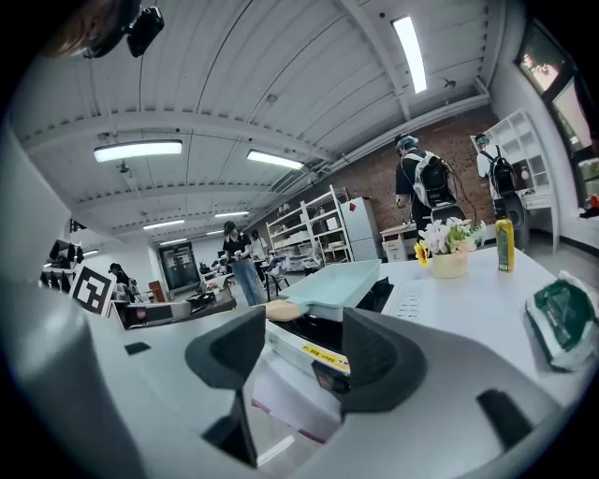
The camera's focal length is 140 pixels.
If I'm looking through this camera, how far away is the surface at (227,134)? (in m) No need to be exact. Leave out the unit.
1.80
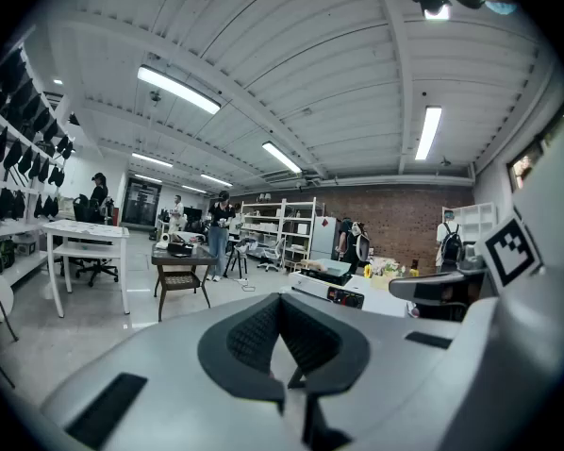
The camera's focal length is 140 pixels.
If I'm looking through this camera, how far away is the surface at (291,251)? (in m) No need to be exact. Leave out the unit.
3.86
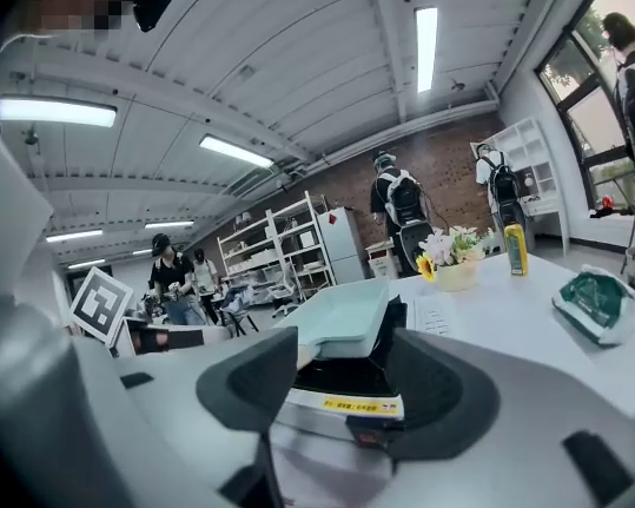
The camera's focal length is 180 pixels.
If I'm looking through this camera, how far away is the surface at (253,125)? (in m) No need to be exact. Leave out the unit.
2.12
